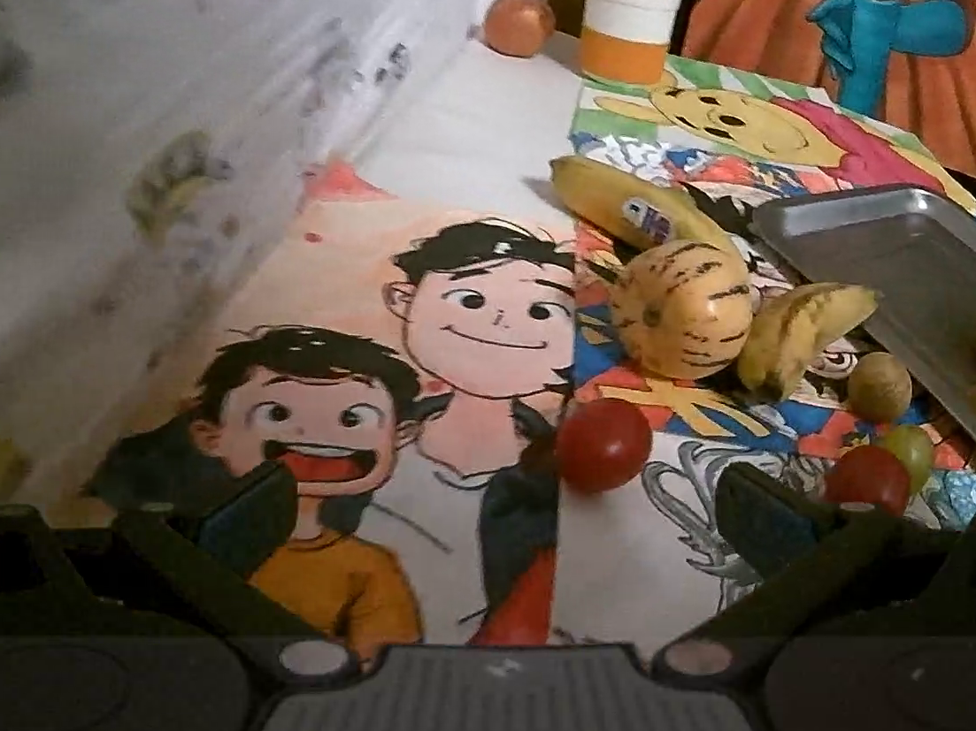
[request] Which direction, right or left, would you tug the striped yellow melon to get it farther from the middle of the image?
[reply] Right
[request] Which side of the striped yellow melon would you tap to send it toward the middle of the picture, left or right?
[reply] Right
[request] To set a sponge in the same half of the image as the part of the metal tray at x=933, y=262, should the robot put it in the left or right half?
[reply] Right
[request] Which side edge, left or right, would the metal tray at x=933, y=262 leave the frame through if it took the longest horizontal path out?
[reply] Left
